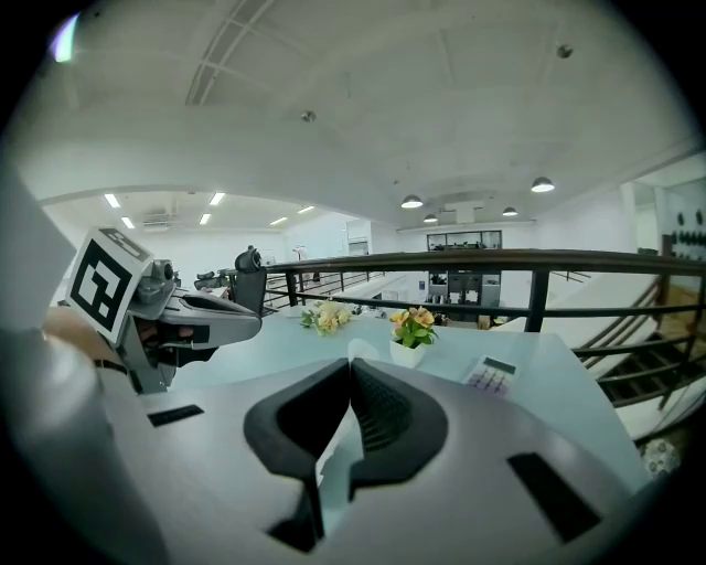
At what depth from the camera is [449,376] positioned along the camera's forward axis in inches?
11.82

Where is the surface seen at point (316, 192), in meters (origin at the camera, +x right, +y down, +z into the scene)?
(-0.802, -1.816, 3.215)

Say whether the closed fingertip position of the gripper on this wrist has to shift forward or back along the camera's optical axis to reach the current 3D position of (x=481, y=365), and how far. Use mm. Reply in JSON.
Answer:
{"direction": "forward", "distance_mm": 177}

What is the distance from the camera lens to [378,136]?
260.8 cm

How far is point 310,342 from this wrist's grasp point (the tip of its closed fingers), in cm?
46.0

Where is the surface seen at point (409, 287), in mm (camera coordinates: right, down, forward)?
(2455, 368, 7144)

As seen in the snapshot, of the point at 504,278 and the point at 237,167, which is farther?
the point at 504,278

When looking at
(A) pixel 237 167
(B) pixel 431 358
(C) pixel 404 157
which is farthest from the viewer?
(C) pixel 404 157

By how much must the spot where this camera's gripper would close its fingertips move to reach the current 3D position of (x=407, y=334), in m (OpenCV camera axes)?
(0.123, 0.069, 0.237)

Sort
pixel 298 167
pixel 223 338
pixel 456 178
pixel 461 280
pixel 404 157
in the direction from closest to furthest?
pixel 223 338, pixel 298 167, pixel 404 157, pixel 456 178, pixel 461 280

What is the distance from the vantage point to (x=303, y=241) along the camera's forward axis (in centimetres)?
607.3

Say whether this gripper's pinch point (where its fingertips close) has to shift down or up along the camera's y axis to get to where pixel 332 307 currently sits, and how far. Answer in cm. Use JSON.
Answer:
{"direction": "down", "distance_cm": 5.7}

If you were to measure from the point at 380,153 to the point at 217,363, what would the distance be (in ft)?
13.63

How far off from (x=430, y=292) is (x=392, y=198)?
4.29m

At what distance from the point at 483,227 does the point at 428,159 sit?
3.39 m

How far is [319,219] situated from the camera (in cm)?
587.0

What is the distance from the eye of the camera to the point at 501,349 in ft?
1.13

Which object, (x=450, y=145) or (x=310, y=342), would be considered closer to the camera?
(x=310, y=342)

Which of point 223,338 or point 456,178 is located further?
point 456,178

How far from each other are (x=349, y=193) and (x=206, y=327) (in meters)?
4.30

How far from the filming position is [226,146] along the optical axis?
1656 mm

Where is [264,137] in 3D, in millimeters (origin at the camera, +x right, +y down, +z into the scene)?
(-1403, -2211, 1933)

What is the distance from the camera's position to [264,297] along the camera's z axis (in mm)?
1099

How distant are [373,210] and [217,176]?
4.00 metres

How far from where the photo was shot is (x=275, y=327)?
2.139 ft

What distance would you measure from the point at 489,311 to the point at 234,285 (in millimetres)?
2648

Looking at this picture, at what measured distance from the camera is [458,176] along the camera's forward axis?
3.65m
